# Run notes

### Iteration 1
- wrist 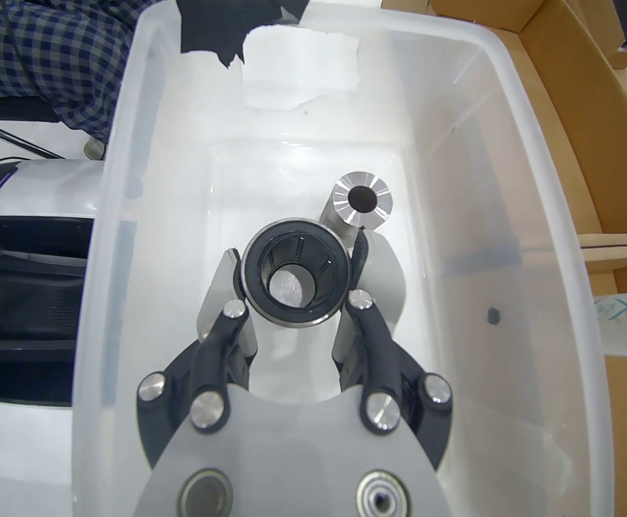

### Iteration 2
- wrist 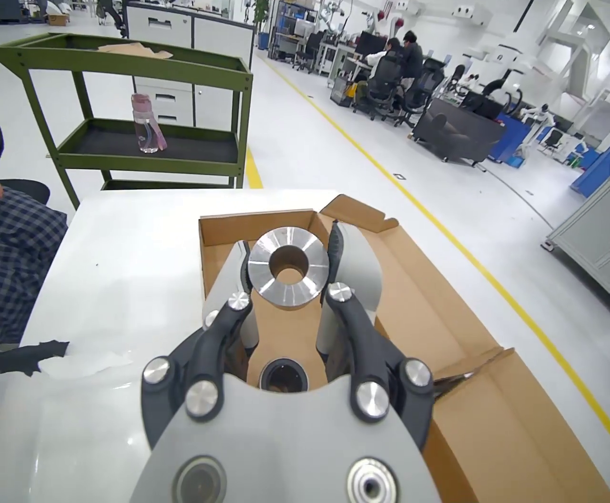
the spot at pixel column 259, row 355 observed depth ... 30.0 centimeters
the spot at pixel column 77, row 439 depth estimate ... 20.9 centimeters
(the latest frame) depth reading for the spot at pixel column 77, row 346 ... 26.8 centimeters
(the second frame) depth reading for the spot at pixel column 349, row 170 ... 196.3 centimeters
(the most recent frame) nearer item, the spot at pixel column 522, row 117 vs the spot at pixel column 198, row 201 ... The spot at pixel column 198, row 201
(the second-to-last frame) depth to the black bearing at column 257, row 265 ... 10.8 centimeters
